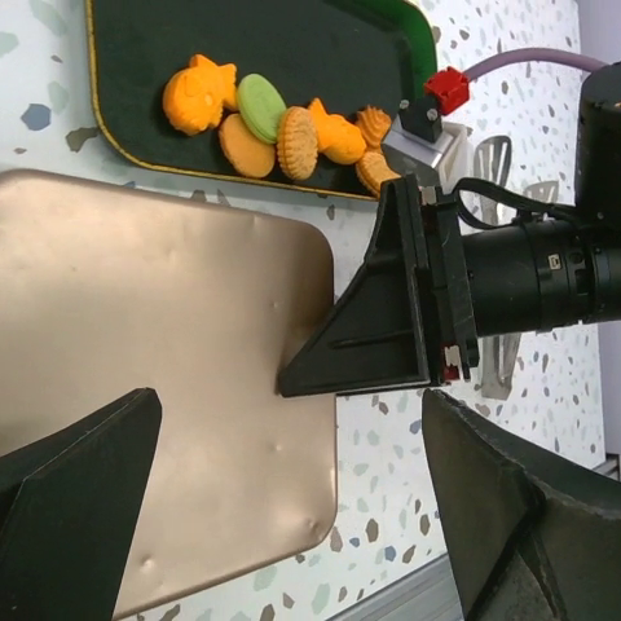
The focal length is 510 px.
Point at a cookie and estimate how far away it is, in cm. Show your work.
Pixel: (282, 123)
Opposite edges: (296, 106), (296, 180)
Size in the image = 180 − 106 = 74 px
True size ≈ 4.8 cm
Depth = focal length × true size / size in the image = 510 × 4.8 / 74 = 33.1 cm
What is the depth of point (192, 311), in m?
0.233
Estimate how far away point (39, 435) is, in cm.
18.7
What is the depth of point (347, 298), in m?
0.253
